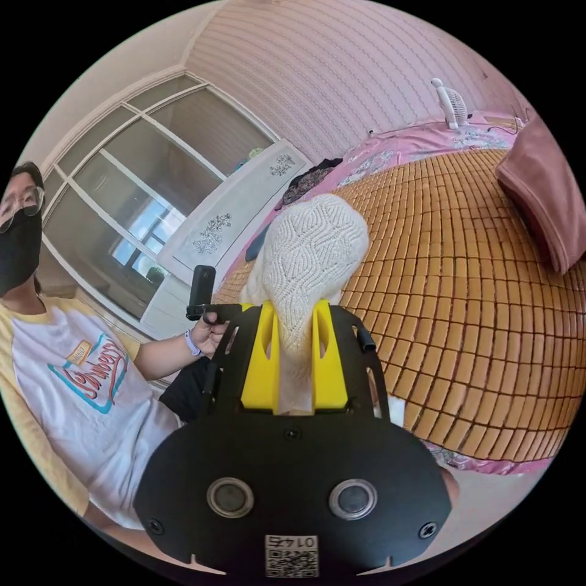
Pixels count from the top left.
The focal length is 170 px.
* **depth reading for pixel 221,156:** 137.9 centimetres
* **which farther pixel 187,385 or pixel 370,210:** pixel 370,210
* **depth of pixel 327,312:** 10.1 centimetres
* **measured distance pixel 426,405 to pixel 370,210:** 52.8 centimetres
* **closer one (pixel 426,405, pixel 176,230):** pixel 426,405
* **viewer distance to pixel 248,329:** 9.0 centimetres
* **pixel 248,329 to pixel 176,230 straight line:** 148.2 centimetres
